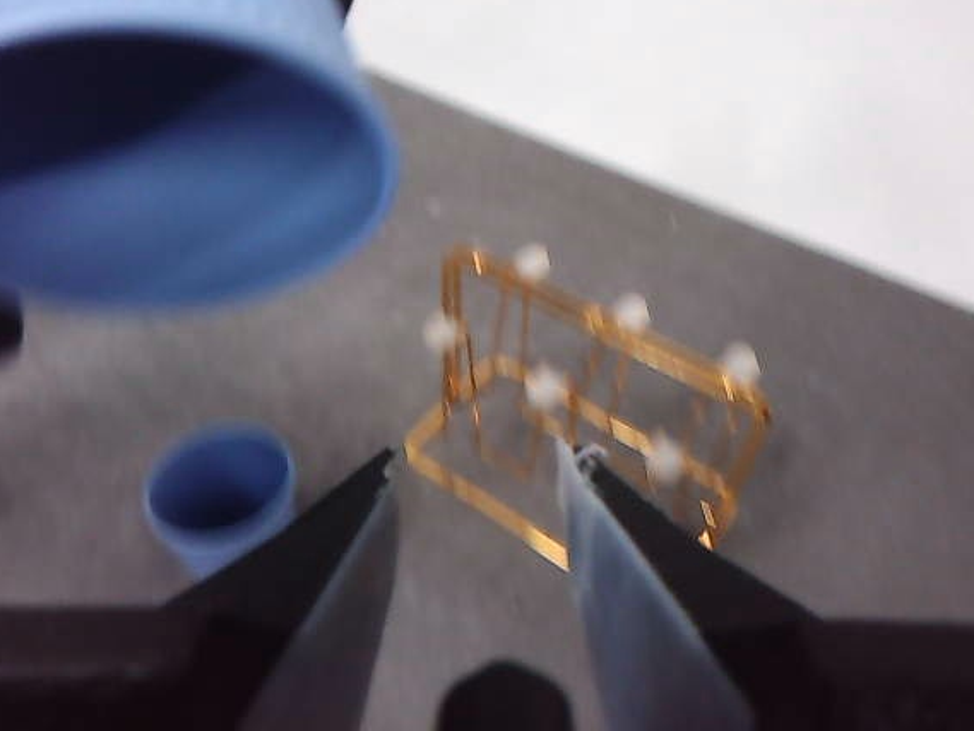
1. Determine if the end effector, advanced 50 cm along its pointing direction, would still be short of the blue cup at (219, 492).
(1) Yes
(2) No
2
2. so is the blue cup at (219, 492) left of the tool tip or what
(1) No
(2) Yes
2
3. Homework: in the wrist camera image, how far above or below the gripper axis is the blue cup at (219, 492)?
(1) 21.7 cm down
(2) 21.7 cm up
1
